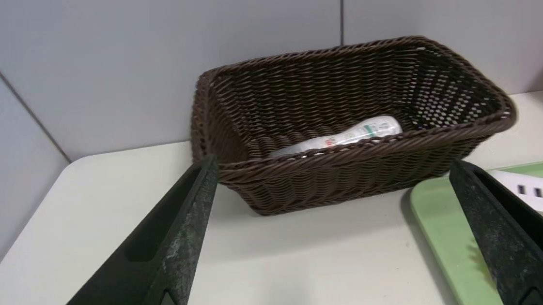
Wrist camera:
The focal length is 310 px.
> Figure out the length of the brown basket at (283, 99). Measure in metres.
0.296
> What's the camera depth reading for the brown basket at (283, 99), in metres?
0.407
